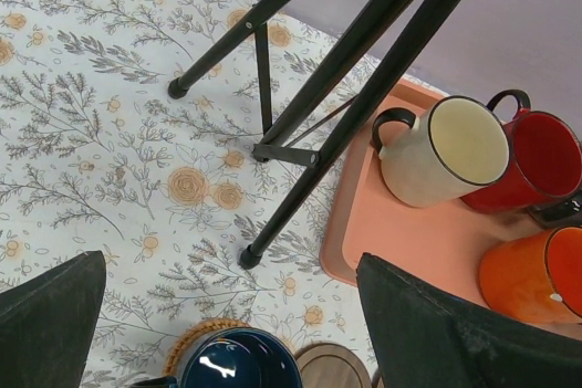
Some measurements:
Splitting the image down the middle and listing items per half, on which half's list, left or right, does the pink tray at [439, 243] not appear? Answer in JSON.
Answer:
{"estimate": "left"}
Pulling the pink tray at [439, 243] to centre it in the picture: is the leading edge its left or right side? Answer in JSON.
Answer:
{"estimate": "left"}
